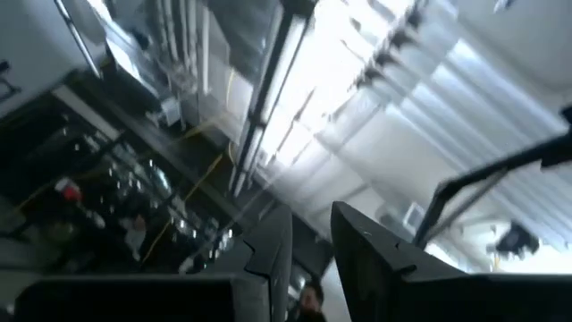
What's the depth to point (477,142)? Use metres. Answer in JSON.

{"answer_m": 1.85}

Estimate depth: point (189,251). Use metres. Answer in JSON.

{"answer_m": 4.28}

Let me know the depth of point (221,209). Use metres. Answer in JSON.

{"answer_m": 4.69}

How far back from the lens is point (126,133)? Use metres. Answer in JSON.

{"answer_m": 4.51}

